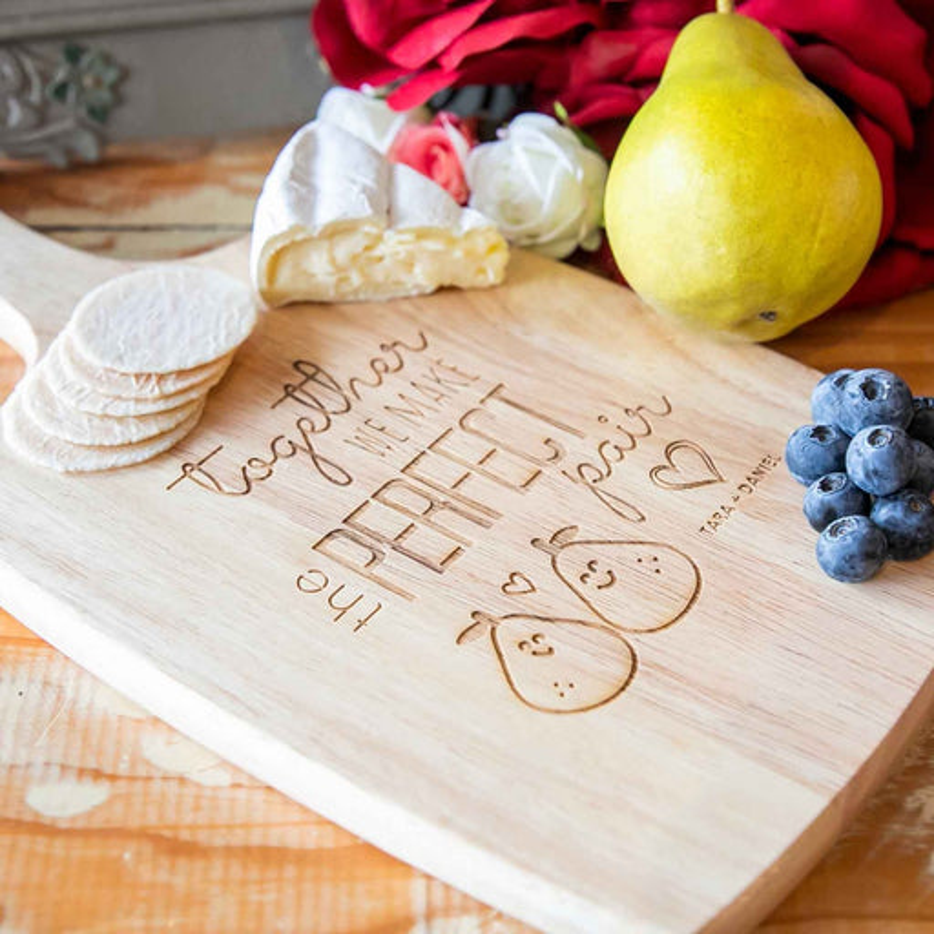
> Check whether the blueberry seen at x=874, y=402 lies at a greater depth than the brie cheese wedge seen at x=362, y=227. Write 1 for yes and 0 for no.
0
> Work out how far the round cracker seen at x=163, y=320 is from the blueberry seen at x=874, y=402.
The distance from the round cracker seen at x=163, y=320 to the blueberry seen at x=874, y=402 is 18.5 centimetres.
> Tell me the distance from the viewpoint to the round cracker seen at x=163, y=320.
The estimated depth of the round cracker seen at x=163, y=320 from the camera is 48.5 centimetres.
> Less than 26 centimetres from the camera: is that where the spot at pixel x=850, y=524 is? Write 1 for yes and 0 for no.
0
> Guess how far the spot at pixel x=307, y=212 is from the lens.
The z-distance from the camera to the spot at pixel x=307, y=212 is 50.1 centimetres.
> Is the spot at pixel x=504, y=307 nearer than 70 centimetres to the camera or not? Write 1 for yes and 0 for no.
1
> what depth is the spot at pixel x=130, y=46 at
The distance from the camera to the spot at pixel x=130, y=46 is 59.7 centimetres.
